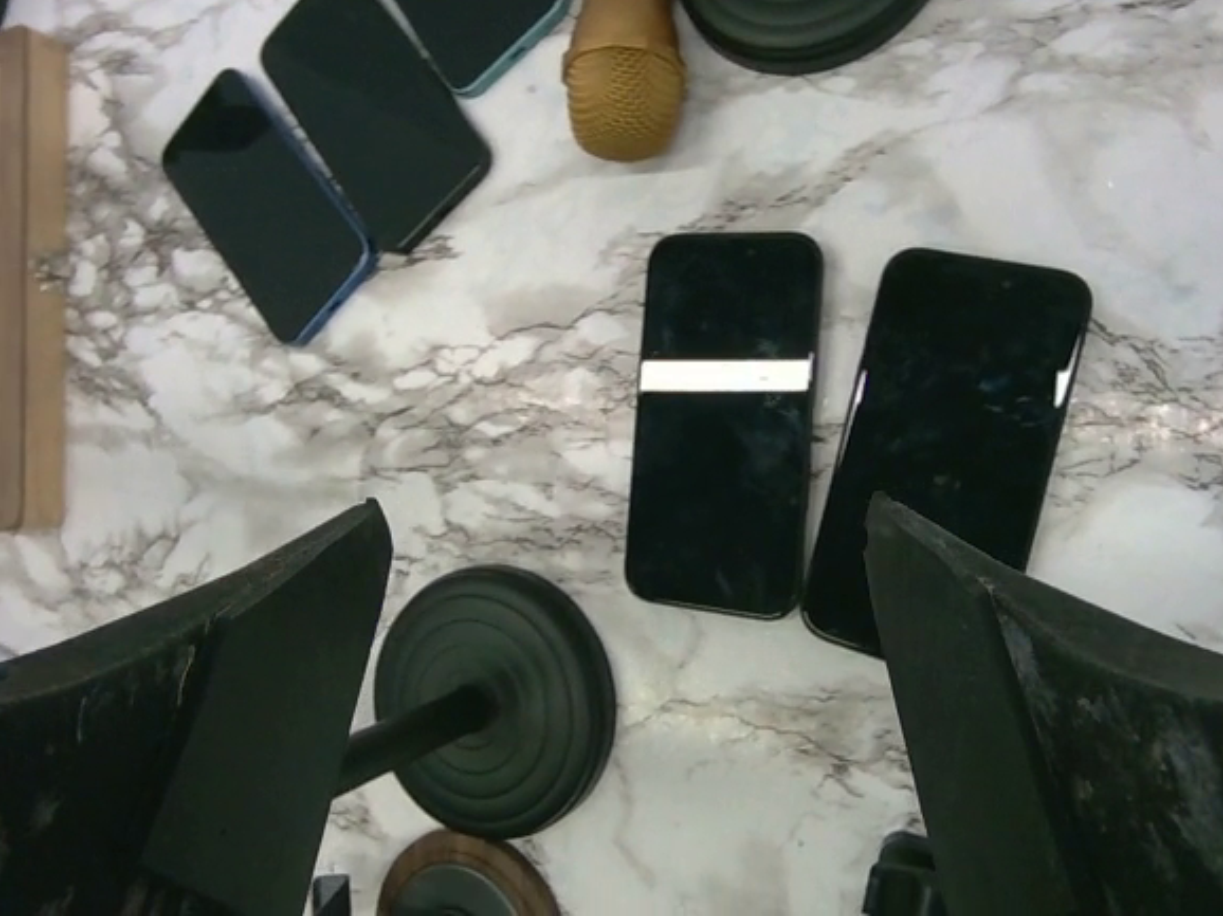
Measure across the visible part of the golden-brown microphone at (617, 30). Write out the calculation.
Actual span ≈ 3.8 cm
Edges: (574, 30), (673, 30)
Span in pixels = 673 - 574 = 99 px
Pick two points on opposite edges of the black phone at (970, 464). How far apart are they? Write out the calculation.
Actual span ≈ 7.0 cm
Edges: (844, 433), (1045, 483)
Span in pixels = √((1045 - 844)² + (483 - 433)²) = 207 px
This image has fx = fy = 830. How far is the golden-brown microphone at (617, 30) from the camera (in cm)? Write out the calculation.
Distance = focal length × actual span / span in pixels = 830 × 3.8 / 99 = 31.9 cm
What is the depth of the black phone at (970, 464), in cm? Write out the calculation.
Distance = focal length × actual span / span in pixels = 830 × 7.0 / 207 = 28.1 cm
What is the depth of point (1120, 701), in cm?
6.7
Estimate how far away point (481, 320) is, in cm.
37.5
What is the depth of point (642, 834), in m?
0.331
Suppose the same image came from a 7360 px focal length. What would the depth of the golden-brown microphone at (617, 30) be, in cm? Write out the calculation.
Distance = focal length × actual span / span in pixels = 7360 × 3.8 / 99 = 282.5 cm
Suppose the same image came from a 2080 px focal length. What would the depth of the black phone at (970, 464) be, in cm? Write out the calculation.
Distance = focal length × actual span / span in pixels = 2080 × 7.0 / 207 = 70.3 cm
